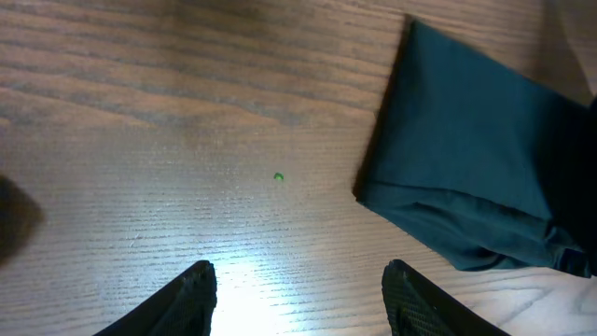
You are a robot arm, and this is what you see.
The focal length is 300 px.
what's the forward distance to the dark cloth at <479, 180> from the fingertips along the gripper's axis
The forward offset of the dark cloth at <479, 180> from the gripper's fingertips along the gripper's axis is 18.0 centimetres.
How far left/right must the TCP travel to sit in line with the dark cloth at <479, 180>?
I need to move sideways to line up with the dark cloth at <479, 180>, and the move is 16.9 centimetres to the right.
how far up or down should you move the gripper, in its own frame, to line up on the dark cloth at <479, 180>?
The gripper's vertical error to the dark cloth at <479, 180>, expressed in its own frame, is 6.4 centimetres down.
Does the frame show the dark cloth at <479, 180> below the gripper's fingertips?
No.
